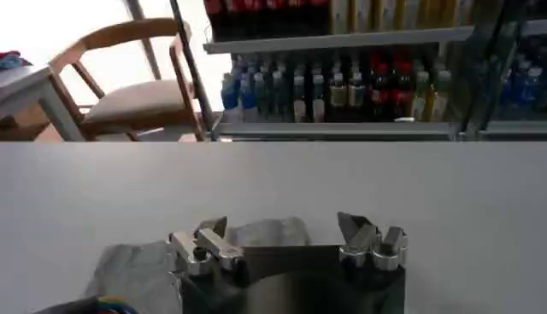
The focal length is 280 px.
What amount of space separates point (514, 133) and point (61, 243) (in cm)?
117.6

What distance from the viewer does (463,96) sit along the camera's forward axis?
3.188ft

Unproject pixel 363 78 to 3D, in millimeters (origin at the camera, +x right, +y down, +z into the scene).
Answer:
(316, -306, 1025)

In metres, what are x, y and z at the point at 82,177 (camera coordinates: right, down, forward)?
(-0.239, 0.018, 0.345)

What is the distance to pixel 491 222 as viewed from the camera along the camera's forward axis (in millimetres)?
232

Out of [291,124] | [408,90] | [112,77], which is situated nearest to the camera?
[408,90]

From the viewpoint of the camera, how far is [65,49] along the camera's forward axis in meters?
1.22

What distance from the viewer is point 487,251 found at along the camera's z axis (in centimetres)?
21.2

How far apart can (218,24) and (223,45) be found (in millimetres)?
75

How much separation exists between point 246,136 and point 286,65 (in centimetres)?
33.2

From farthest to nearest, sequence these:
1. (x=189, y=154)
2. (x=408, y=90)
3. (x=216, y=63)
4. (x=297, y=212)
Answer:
(x=216, y=63) → (x=408, y=90) → (x=189, y=154) → (x=297, y=212)

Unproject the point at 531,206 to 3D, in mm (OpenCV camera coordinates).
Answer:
(218, 37, 240)

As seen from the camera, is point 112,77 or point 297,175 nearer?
point 297,175

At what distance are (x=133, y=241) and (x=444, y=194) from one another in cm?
28.9

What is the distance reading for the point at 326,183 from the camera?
11.27 inches

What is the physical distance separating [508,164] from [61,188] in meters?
0.49

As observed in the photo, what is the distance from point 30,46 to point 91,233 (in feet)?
7.56

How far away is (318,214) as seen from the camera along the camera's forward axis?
25.6 centimetres

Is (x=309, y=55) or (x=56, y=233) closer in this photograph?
(x=56, y=233)

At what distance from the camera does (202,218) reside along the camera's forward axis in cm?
26.9

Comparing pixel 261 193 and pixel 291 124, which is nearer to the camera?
pixel 261 193

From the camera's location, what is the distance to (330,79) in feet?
3.50

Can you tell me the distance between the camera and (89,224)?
0.914ft
